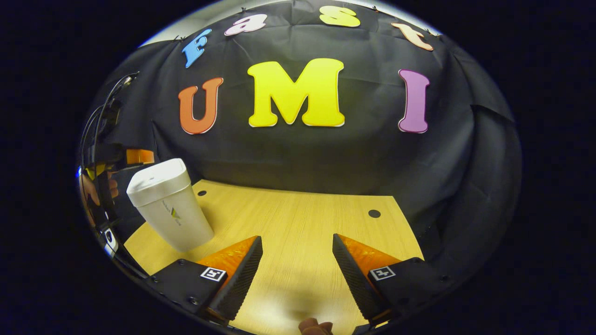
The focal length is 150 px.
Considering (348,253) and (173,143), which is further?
(173,143)

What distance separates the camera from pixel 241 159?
62.8cm

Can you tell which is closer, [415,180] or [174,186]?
[174,186]

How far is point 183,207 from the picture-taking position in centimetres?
30.5

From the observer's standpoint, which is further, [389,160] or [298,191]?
[298,191]

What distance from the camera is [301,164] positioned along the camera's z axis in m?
0.601

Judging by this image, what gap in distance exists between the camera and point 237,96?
19.48 inches

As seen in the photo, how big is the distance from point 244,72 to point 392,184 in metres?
0.840

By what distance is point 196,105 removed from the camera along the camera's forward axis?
20.93 inches

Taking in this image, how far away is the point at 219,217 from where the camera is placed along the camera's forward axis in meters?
0.513

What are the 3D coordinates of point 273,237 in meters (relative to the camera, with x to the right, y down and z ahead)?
(-0.084, 0.243, 0.444)

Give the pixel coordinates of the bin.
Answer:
[170,204]

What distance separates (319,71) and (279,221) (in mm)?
633

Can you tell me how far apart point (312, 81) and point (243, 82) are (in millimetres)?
275

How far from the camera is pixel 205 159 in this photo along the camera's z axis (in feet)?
2.165

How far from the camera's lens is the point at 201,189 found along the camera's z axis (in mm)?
715

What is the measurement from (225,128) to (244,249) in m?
0.600

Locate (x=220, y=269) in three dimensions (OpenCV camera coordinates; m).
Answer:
(-0.056, 0.079, 0.073)
